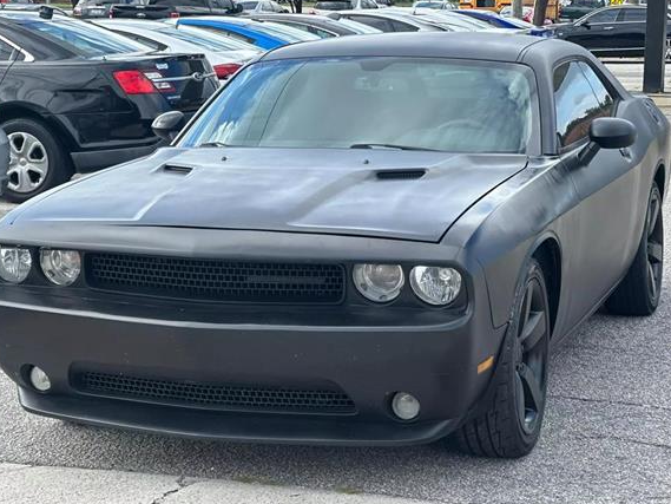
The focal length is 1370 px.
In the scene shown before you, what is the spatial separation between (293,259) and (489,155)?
1.46m

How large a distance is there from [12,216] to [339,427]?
144 cm

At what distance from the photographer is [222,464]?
4792 millimetres

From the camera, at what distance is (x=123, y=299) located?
14.8 feet

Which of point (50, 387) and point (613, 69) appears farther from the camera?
point (613, 69)

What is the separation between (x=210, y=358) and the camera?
14.2 ft

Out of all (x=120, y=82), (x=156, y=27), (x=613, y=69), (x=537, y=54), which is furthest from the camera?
(x=613, y=69)

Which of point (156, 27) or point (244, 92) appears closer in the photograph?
point (244, 92)

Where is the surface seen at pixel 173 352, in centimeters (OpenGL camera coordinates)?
(-51, -32, -435)

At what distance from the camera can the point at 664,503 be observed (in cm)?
438

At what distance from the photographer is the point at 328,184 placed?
193 inches

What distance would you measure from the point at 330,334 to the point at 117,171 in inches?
65.6

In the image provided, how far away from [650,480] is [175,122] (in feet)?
9.50

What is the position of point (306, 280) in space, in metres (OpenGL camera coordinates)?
(-0.09, -0.09, -4.34)

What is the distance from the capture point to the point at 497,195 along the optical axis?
4832mm

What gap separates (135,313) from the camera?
14.5ft

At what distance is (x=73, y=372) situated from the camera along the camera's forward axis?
4.62 metres

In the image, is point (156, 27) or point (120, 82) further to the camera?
point (156, 27)

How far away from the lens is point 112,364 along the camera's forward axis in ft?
14.7

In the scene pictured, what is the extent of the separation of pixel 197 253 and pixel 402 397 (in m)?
0.80

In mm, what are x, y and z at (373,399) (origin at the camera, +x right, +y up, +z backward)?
(119, -466, -4318)

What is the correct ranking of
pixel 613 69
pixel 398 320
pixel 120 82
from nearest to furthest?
pixel 398 320 → pixel 120 82 → pixel 613 69

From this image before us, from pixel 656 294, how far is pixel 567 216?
2.16 metres
